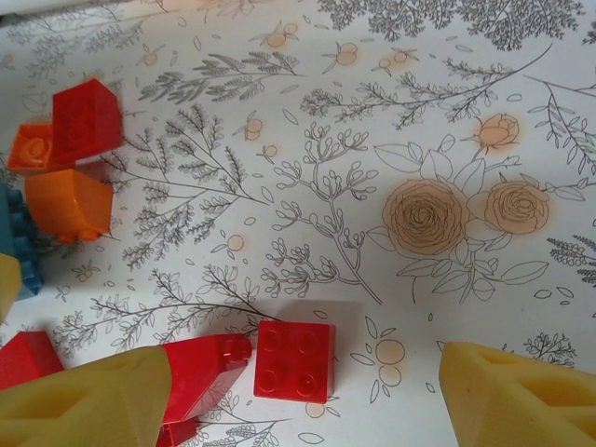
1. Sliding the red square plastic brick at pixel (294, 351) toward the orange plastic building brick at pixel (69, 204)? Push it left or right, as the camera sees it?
left
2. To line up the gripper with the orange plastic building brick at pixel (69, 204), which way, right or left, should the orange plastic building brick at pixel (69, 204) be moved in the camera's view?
right
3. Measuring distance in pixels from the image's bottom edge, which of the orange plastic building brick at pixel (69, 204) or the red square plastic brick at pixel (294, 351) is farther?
the orange plastic building brick
